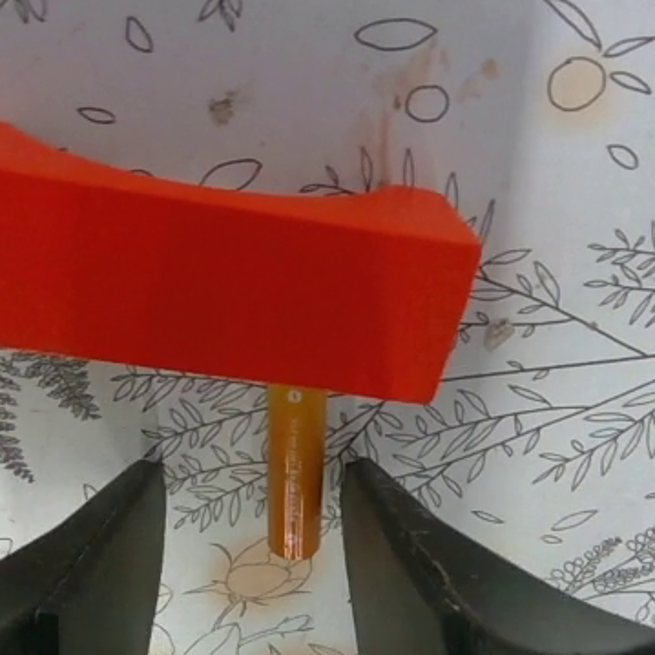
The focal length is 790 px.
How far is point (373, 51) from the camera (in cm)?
11.4
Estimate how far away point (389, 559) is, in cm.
9.6
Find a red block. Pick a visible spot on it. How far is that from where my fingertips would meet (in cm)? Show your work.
Where the fingertips would meet: at (251, 474), depth ≈ 14.9 cm
Red block: at (90, 259), depth ≈ 10.3 cm
Ahead = object depth − fingertip depth = 10.3 − 14.9 = -4.6 cm
Right of the fingertips ≈ -2.1 cm
Down from the fingertips ≈ -3.4 cm
Total distance = √(ahead² + right² + down²) = √((-4.6)² + (-2.1)² + (-3.4)²) = 6.1 cm
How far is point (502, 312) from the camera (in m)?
0.14
